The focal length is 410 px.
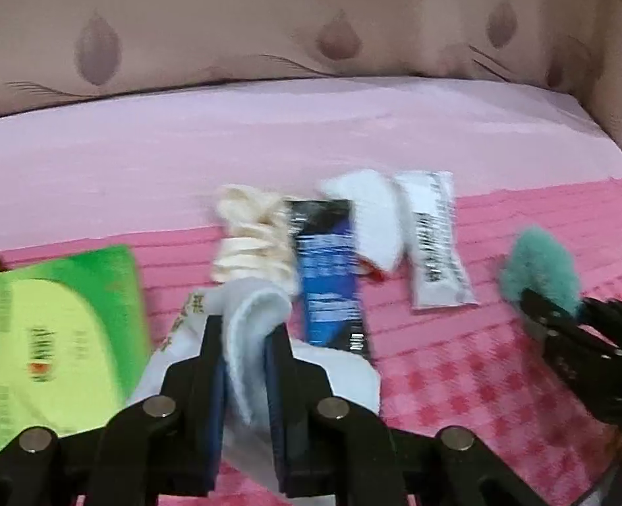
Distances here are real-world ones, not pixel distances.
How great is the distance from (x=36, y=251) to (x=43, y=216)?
0.134 ft

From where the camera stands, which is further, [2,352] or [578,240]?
[578,240]

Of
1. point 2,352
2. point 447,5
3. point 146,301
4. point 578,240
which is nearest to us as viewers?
point 2,352

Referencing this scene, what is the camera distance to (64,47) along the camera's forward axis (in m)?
0.344

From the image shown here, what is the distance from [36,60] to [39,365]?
370mm

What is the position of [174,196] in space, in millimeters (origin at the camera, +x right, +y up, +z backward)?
(-118, 49, -334)

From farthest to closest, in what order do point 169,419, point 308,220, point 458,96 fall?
point 458,96, point 308,220, point 169,419

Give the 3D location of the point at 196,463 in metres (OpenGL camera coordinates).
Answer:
(-0.020, -0.039, -0.065)

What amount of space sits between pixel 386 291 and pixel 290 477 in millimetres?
246

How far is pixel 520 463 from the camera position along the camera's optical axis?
0.228m

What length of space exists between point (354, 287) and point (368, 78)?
32.9cm

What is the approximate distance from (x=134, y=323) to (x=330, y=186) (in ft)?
0.617

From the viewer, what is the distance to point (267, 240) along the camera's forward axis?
0.930 feet

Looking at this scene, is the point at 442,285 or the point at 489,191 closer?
the point at 442,285

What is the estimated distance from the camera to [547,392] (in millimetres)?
263

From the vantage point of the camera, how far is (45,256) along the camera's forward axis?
0.907ft

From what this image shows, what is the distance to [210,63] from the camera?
16.28 inches

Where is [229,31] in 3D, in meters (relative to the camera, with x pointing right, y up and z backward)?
(-0.083, 0.243, -0.390)

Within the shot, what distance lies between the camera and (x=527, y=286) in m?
0.291

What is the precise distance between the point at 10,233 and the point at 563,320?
0.449 meters

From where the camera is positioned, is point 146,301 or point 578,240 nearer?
point 146,301

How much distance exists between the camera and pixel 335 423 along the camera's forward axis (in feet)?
0.240

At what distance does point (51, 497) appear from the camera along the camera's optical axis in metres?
0.050
